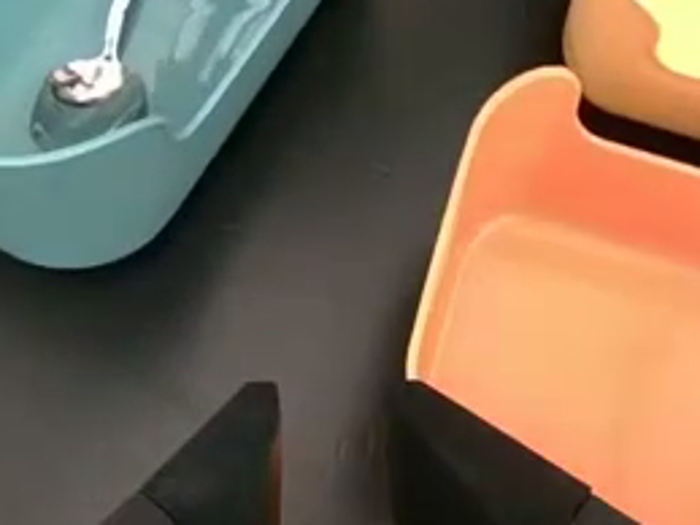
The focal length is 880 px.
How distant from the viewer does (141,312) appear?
322mm

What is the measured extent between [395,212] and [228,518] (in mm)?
286

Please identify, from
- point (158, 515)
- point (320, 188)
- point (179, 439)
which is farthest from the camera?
point (320, 188)

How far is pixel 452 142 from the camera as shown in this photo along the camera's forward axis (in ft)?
1.202

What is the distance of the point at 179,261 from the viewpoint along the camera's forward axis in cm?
33.2

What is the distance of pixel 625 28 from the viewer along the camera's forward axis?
1.054 ft

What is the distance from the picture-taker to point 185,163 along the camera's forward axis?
11.00 inches

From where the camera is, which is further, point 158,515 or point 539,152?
point 539,152

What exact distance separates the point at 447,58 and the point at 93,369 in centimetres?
19.8

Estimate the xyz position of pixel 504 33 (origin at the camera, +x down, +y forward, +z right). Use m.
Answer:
(-0.100, 0.391, 0.066)

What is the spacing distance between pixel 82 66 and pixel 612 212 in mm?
211

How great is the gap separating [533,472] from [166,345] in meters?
0.252

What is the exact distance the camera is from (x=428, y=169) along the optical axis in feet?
1.180

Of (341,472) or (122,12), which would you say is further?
(122,12)

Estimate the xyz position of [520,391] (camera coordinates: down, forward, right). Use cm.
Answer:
(4.6, 32.4, 6.0)

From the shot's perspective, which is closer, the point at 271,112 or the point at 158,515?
the point at 158,515

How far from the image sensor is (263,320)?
1.072 feet

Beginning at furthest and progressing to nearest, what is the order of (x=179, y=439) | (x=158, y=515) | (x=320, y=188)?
(x=320, y=188) > (x=179, y=439) > (x=158, y=515)

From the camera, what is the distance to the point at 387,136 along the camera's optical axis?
364mm

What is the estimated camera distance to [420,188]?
1.168 ft

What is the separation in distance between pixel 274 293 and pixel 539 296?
0.327 feet

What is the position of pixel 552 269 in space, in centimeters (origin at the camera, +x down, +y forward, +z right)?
(0.3, 34.4, 7.6)

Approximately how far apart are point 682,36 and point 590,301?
13.4cm
